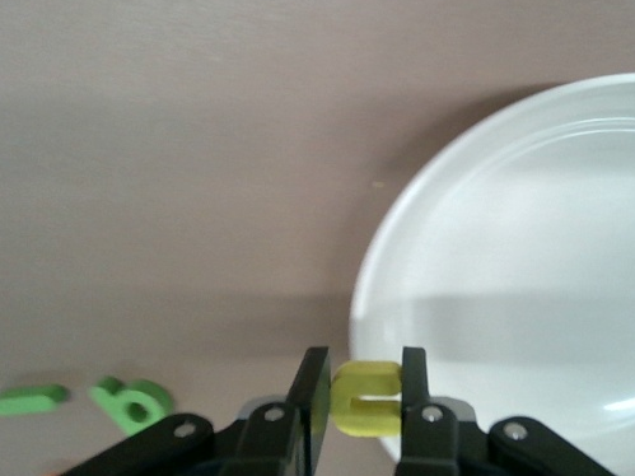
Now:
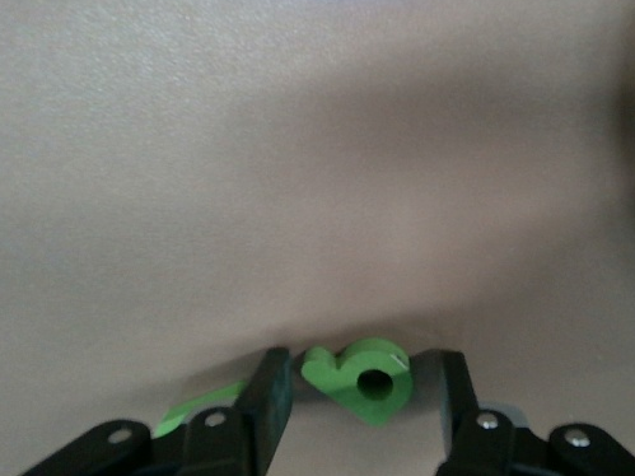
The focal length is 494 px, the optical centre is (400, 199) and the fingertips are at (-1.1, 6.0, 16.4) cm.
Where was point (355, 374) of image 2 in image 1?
[125, 403]
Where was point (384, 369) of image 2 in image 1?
[144, 404]
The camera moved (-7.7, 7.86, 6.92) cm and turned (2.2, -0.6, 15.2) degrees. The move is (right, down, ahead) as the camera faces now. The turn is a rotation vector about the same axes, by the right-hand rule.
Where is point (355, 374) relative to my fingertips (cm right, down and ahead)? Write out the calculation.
In image 1: (125, 403)
Lens distortion: small
Corrected for the turn = (125, 403) rotated by (-2.2, 0.6, -15.2) degrees = (193, 490)
Disparity in x = 193 - 355 = -162 px
Pixels from centre = 193 - 400 = -207 px
Depth = (focal length × move right - pixels from centre × move ahead) / disparity = (494 × (-7.7) - (-207) × 6.92) / (-162) = (-3803.8 - (-1432.44)) / (-162) = -2371.36 / (-162) = 14.6 cm
Right of the camera = (x - centre x) × depth / focal length = (355 - 400) × 14.6 / 494 = -1.3 cm
Down from the camera = (y - centre y) × depth / focal length = (374 - 199) × 14.6 / 494 = 5.2 cm
From the fingertips = (right, down, depth) - fingertips = (-1.3, 5.2, 14.6) - (-1.1, 6.0, 16.4) = (-0.2, -0.8, -1.8) cm
Is that point where the fingertips would close? yes
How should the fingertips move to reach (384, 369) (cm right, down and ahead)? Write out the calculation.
In image 1: (144, 404)
Lens distortion: small
Corrected for the turn = (144, 404) rotated by (-2.2, 0.6, -15.2) degrees = (212, 486)
Disparity in x = 212 - 384 = -172 px
Pixels from centre = 212 - 400 = -188 px
Depth = (focal length × move right - pixels from centre × move ahead) / disparity = (494 × (-7.7) - (-188) × 6.92) / (-172) = (-3803.8 - (-1300.96)) / (-172) = -2502.84 / (-172) = 14.6 cm
Right of the camera = (x - centre x) × depth / focal length = (384 - 400) × 14.6 / 494 = -0.5 cm
Down from the camera = (y - centre y) × depth / focal length = (369 - 199) × 14.6 / 494 = 5.0 cm
From the fingertips = (right, down, depth) - fingertips = (-0.5, 5.0, 14.6) - (-1.1, 6.0, 16.4) = (0.6, -1.0, -1.8) cm
Is that point where the fingertips would close? maybe
